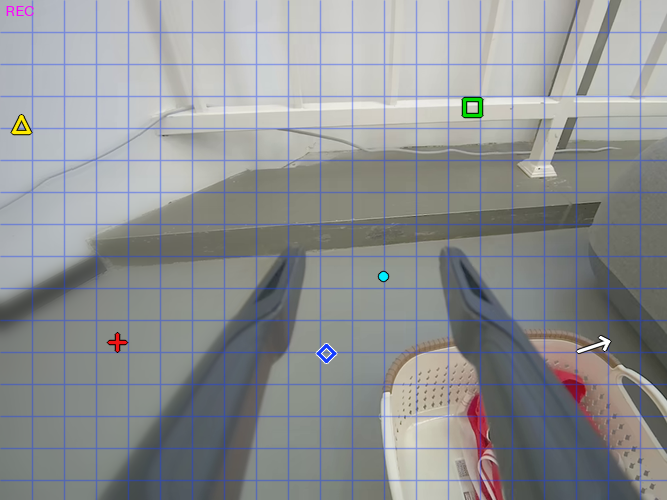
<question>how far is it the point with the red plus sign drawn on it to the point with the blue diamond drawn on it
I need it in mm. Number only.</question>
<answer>359</answer>
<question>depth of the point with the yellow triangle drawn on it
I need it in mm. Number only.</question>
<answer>525</answer>
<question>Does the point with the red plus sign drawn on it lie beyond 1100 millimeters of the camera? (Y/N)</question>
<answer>N</answer>
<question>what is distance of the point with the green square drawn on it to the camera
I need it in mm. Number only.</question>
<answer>698</answer>
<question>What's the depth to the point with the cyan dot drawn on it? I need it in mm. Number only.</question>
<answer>689</answer>
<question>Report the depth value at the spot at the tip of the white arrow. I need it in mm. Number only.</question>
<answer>545</answer>
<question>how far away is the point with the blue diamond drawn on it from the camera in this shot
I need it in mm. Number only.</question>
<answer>570</answer>
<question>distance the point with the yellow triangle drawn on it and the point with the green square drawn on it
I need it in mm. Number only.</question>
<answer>801</answer>
